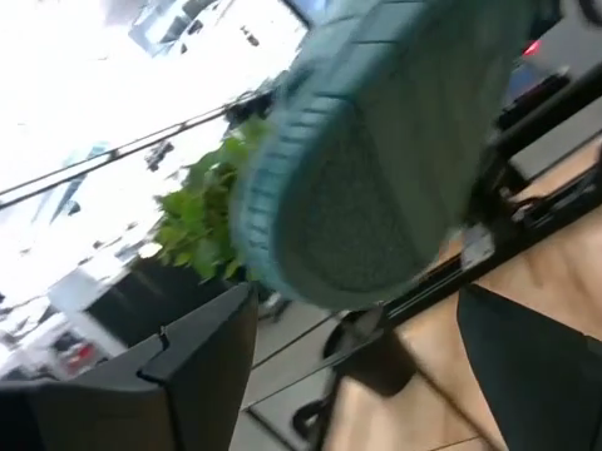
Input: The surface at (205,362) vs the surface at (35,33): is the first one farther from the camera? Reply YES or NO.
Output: NO
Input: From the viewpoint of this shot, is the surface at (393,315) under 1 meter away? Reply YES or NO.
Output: YES
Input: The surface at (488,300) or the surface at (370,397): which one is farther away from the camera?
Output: The surface at (370,397)
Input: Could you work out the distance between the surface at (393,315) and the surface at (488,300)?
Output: 0.649 meters
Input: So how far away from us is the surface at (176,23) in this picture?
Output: 3.584 meters
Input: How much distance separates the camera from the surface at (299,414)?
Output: 0.676 meters
